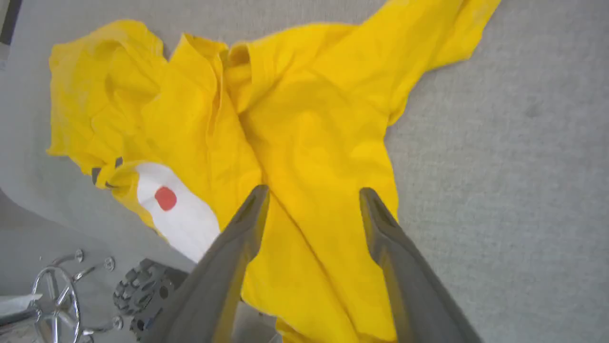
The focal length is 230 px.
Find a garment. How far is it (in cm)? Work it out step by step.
Position in the image: (309, 133)
Opposite edges: (274, 34), (274, 316)
Size in the image = 316 − 34 = 282 px
Real size ≈ 17.1 cm
Distance = focal length × real size / size in the image = 230 × 17.1 / 282 = 13.9 cm
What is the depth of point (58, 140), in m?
0.243
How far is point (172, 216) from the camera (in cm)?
19.4
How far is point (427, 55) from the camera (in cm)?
11.8
